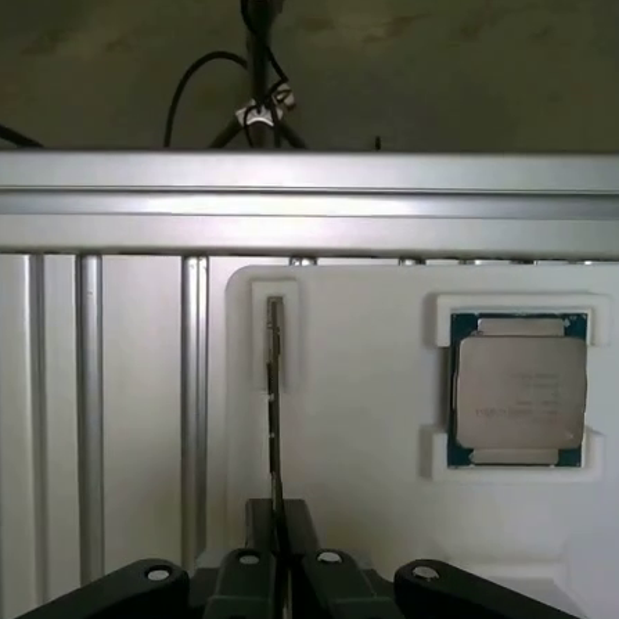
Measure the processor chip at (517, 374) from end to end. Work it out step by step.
Actual size: about 5.1 cm
Edges: (517, 315), (517, 464)
Size in the image = 464 - 315 = 149 px
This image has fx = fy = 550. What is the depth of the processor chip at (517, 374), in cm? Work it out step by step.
Depth = focal length * actual size / size in the image = 550 * 5.1 / 149 = 18.8 cm
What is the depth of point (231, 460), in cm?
20.3
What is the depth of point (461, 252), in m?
0.20
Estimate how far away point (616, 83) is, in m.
1.02
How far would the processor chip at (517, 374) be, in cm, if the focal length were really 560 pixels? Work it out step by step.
Depth = focal length * actual size / size in the image = 560 * 5.1 / 149 = 19.2 cm
